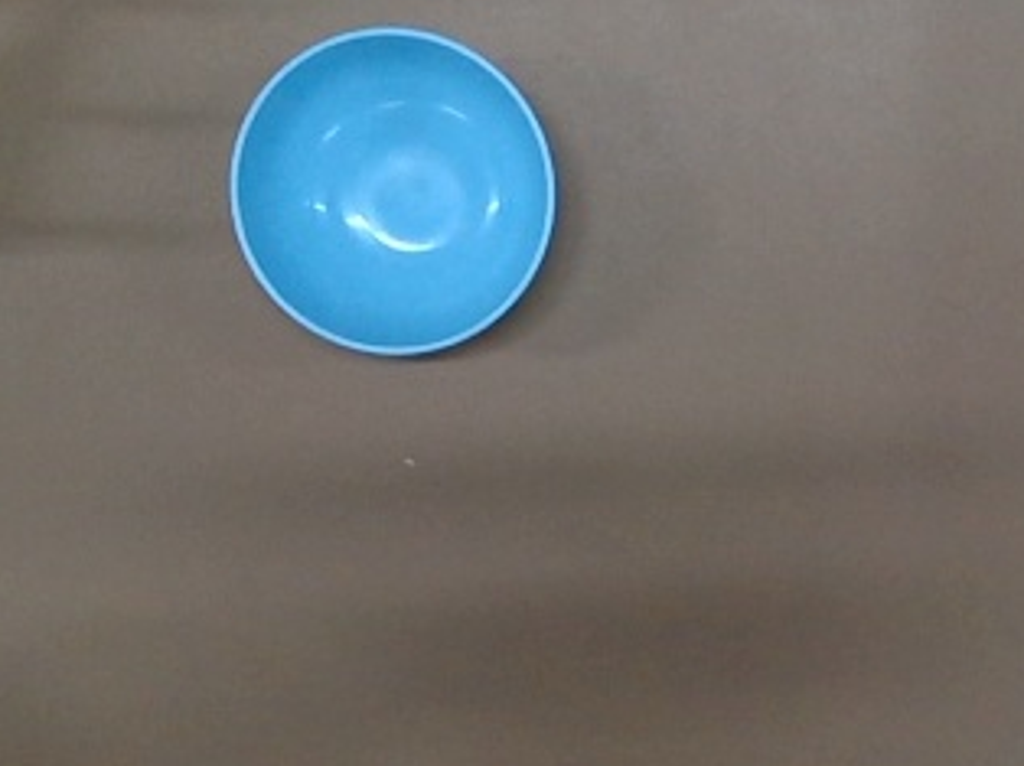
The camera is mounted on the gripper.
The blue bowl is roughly 13.4 centimeters across.
